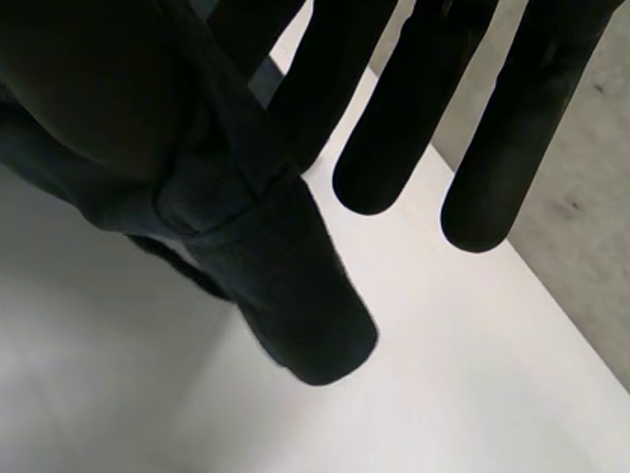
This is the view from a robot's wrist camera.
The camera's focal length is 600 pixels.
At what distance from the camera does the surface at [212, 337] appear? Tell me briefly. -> Close to 29.3 centimetres.
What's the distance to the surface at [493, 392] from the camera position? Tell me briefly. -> Roughly 44.0 centimetres.
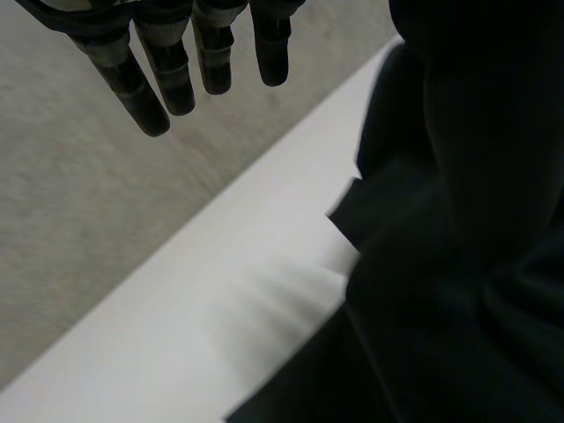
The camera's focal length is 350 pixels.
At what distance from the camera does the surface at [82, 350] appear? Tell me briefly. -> Close to 47.9 centimetres.
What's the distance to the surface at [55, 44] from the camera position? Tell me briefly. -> Roughly 48.1 centimetres.
